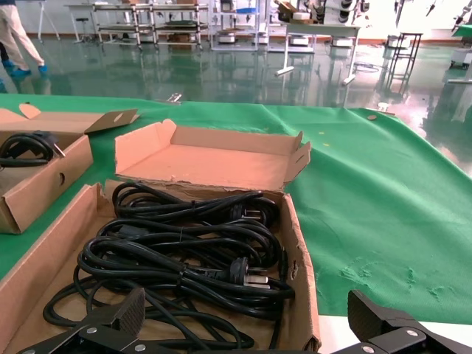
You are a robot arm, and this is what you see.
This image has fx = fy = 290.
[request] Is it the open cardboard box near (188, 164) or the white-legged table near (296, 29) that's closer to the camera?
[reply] The open cardboard box
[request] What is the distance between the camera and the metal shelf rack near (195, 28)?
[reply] Around 3.794 meters
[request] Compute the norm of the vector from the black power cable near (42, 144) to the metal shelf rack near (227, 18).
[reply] Around 4.162 meters
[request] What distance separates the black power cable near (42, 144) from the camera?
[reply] Around 0.363 meters
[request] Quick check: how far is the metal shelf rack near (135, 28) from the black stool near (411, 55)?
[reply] Around 3.766 meters
